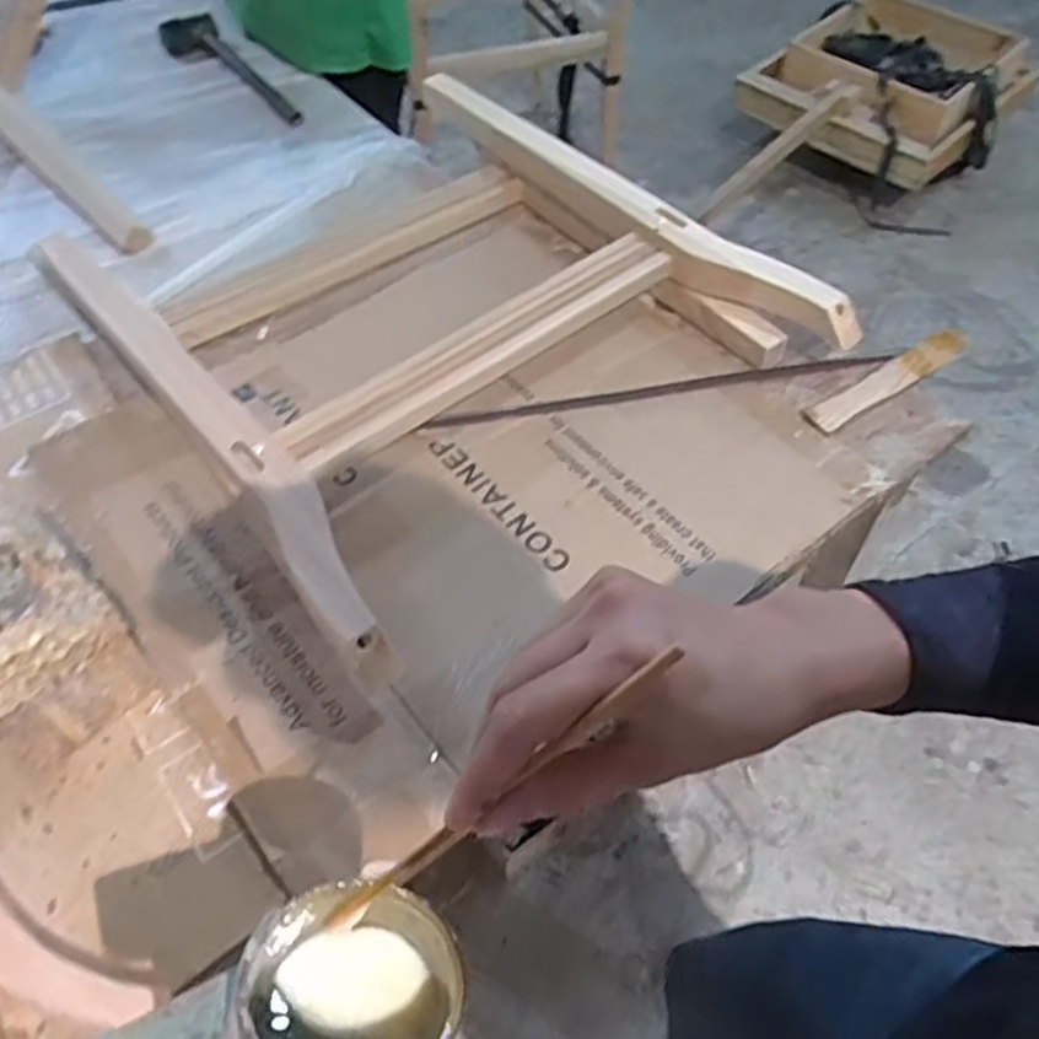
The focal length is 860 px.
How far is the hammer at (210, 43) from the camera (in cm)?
124.1
